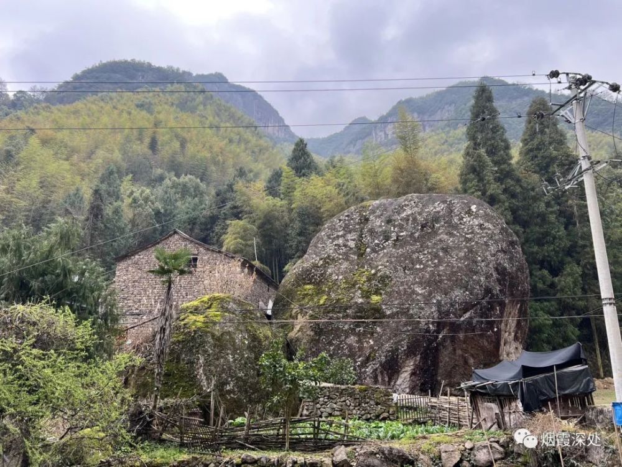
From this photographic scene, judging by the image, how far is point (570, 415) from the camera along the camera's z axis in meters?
10.6

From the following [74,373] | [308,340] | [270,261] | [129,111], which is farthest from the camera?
[129,111]

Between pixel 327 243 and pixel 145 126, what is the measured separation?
48.7 metres

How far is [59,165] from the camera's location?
1738 inches

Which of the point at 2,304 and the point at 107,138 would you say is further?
the point at 107,138

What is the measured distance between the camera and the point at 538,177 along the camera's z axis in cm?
2805

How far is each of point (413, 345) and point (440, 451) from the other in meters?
7.35

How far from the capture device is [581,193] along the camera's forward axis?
28.3m

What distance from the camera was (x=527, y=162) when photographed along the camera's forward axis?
2927cm

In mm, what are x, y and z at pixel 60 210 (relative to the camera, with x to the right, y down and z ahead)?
(-19409, -1804, 37969)

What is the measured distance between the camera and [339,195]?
93.0 feet

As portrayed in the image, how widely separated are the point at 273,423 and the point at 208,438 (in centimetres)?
129

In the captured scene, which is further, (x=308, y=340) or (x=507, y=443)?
(x=308, y=340)

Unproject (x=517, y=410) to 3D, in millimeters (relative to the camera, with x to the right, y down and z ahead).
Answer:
(4607, 3928, 10938)

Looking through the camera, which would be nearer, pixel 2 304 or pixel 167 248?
pixel 2 304

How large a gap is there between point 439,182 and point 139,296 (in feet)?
56.0

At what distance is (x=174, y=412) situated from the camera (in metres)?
10.0

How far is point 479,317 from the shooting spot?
17.0m

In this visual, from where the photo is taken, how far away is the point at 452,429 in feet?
37.8

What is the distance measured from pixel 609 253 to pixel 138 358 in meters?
24.9

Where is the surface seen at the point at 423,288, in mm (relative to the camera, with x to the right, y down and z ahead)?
(4016, 1969, 17562)

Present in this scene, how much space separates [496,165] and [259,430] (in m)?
22.8

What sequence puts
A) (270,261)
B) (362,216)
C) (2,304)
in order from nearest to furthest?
(2,304), (362,216), (270,261)
